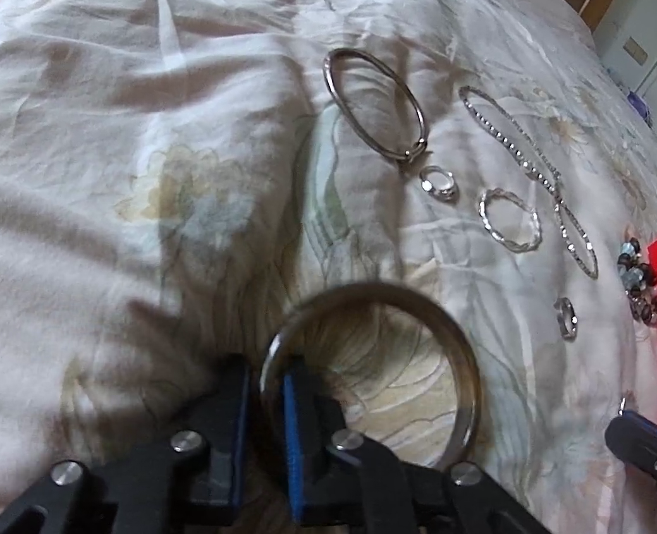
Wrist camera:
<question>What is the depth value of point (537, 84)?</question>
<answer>Estimated at 32.0 cm.</answer>
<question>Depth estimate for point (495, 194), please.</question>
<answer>19.3 cm, roughly.</answer>
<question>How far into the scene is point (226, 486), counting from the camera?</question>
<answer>I'd estimate 6.7 cm.</answer>
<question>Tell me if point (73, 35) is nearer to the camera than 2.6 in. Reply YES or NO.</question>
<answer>NO.</answer>
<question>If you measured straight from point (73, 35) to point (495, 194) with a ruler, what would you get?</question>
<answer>About 22.3 cm apart.</answer>
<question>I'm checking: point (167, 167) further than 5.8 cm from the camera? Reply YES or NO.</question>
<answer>YES.</answer>
